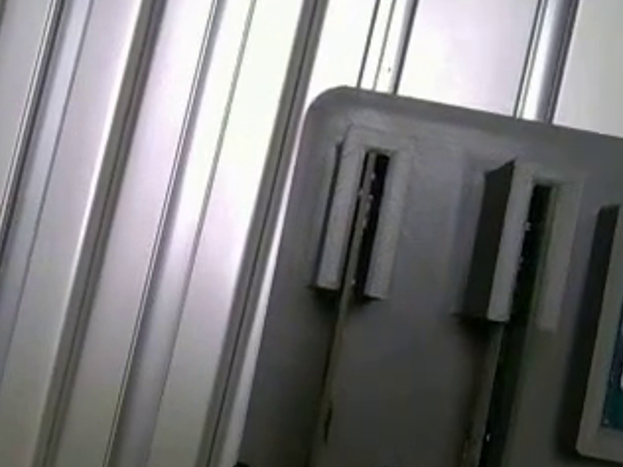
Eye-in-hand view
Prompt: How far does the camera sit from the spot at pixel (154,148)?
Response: ~196 mm

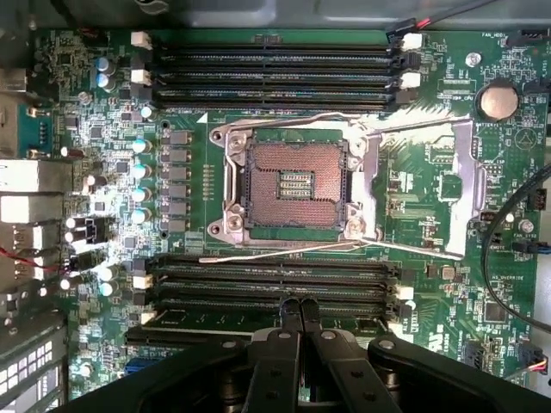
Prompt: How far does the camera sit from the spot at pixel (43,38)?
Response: ~205 mm

